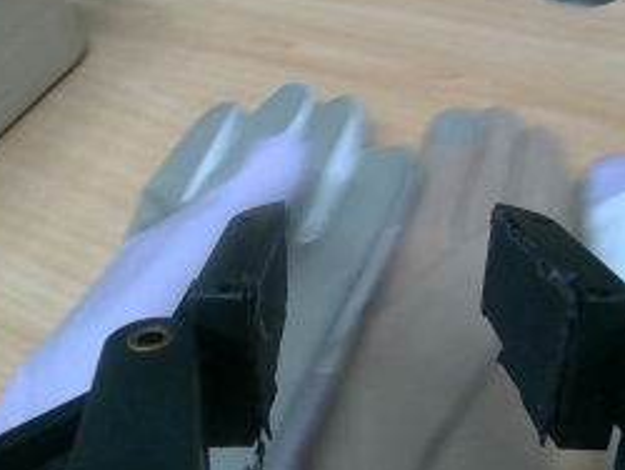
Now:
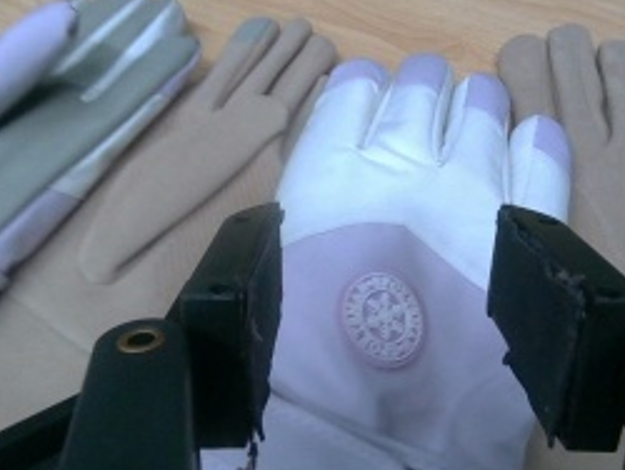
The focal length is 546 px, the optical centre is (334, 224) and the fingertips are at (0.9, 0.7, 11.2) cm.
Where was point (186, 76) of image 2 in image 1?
[411, 197]
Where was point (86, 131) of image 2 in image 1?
[330, 288]
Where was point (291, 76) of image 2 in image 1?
[532, 181]
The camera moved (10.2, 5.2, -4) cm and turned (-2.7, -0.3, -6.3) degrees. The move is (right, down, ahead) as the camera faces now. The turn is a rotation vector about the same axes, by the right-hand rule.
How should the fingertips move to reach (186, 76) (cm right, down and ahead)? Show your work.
Same point in image 1: (411, 197)
Lens distortion: small
Corrected for the turn = (411, 197) rotated by (2.7, 0.3, 6.3) degrees = (418, 180)
Parallax in x = 418 - 186 = 232 px
Pixels from centre = 418 - 334 = 84 px
Depth = (focal length * move right - pixels from centre * move ahead) / parallax = (546 * 10.2 - 84 * (-4)) / 232 = (5569.2 - (-336)) / 232 = 5905.2 / 232 = 25.5 cm
Right of the camera = (x - centre x) * depth / focal length = (186 - 334) * 25.5 / 546 = -6.9 cm
Down from the camera = (y - centre y) * depth / focal length = (76 - 224) * 25.5 / 546 = -6.9 cm
Offset = (right, down, depth) - fingertips = (-6.9, -6.9, 25.5) - (0.9, 0.7, 11.2) = (-7.8, -7.6, 14.3) cm
Would closing now pinch that exact spot? no
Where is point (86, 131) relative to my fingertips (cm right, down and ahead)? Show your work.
Same point in image 1: (330, 288)
Lens distortion: small
Corrected for the turn = (330, 288) rotated by (2.7, 0.3, 6.3) degrees = (327, 261)
Parallax in x = 327 - 86 = 241 px
Pixels from centre = 327 - 334 = -7 px
Depth = (focal length * move right - pixels from centre * move ahead) / parallax = (546 * 10.2 - (-7) * (-4)) / 241 = (5569.2 - 28) / 241 = 5541.2 / 241 = 23.0 cm
Right of the camera = (x - centre x) * depth / focal length = (86 - 334) * 23.0 / 546 = -10.4 cm
Down from the camera = (y - centre y) * depth / focal length = (131 - 224) * 23.0 / 546 = -3.9 cm
Offset = (right, down, depth) - fingertips = (-10.4, -3.9, 23.0) - (0.9, 0.7, 11.2) = (-11.3, -4.6, 11.8) cm
Would closing now pinch that exact spot? no
